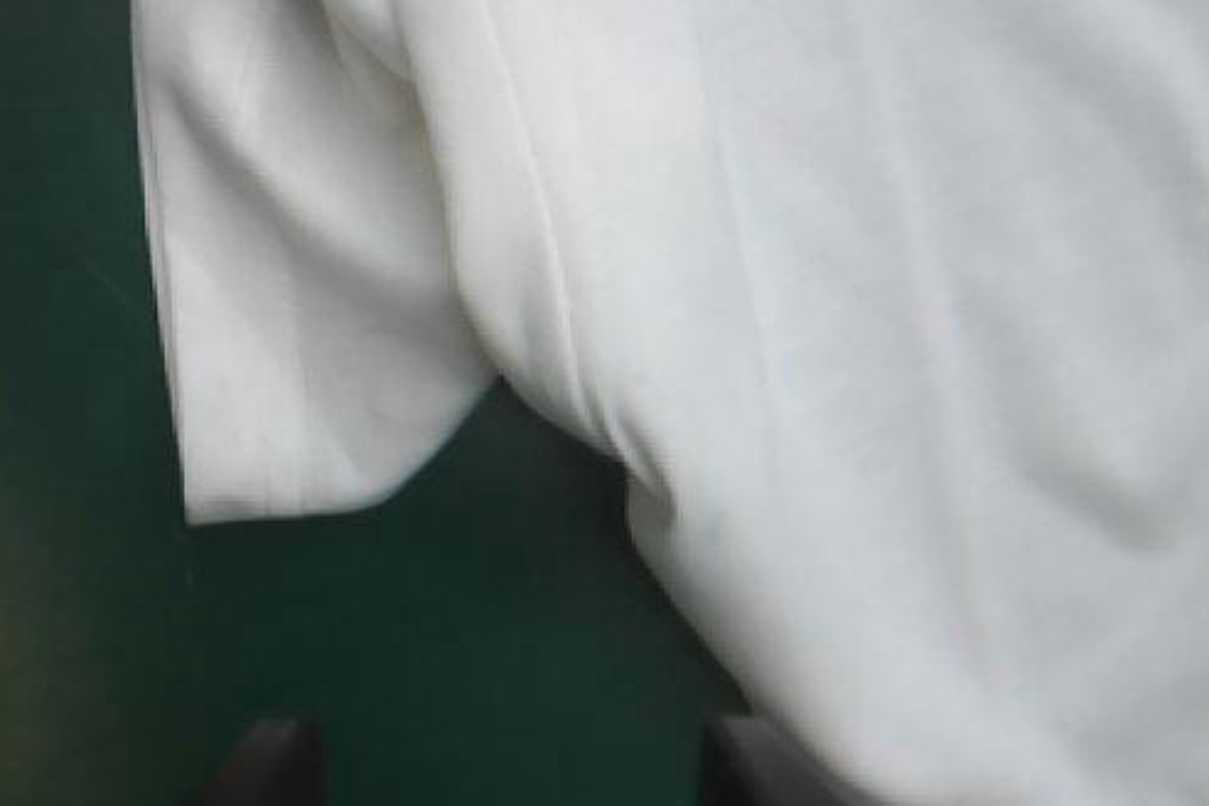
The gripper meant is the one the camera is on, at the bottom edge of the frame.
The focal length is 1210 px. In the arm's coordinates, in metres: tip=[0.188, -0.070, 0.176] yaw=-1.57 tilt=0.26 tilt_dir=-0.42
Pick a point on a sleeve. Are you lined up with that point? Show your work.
Sleeve: at (325, 359)
Where the gripper would land: (458, 593)
Error right in the image ~ -0.021 m
Error up in the image ~ 0.042 m
Image right, in the arm's axes = (cos(yaw), sin(yaw)) = (cos(-1.57), sin(-1.57)) = (0.001, -1.000)
Image up, in the arm's axes = (-sin(yaw), cos(yaw)) = (1.000, 0.001)
Move = error right * image right + error up * image up = -0.021 * (0.001, -1.000) + 0.042 * (1.000, 0.001) = (0.042, 0.021) m
Goal = tip + move = (0.188, -0.070) + (0.042, 0.021) = (0.230, -0.049) m
Distance to move = sqrt(0.042**2 + 0.021**2) = 0.047 m
Lined up (within 0.02 m)? 0.047 >= 0.02, so no
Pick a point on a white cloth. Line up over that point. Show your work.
White cloth: at (903, 256)
Where the gripper would land: (458, 593)
Error right in the image ~ 0.080 m
Error up in the image ~ 0.056 m
Image right, in the arm's axes = (cos(yaw), sin(yaw)) = (cos(-1.57), sin(-1.57)) = (0.001, -1.000)
Image up, in the arm's axes = (-sin(yaw), cos(yaw)) = (1.000, 0.001)
Move = error right * image right + error up * image up = 0.080 * (0.001, -1.000) + 0.056 * (1.000, 0.001) = (0.056, -0.080) m
Goal = tip + move = (0.188, -0.070) + (0.056, -0.080) = (0.244, -0.150) m
Distance to move = sqrt(0.056**2 + (-0.080)**2) = 0.098 m
Already lined up (within 0.02 m)? 0.098 >= 0.02, so no
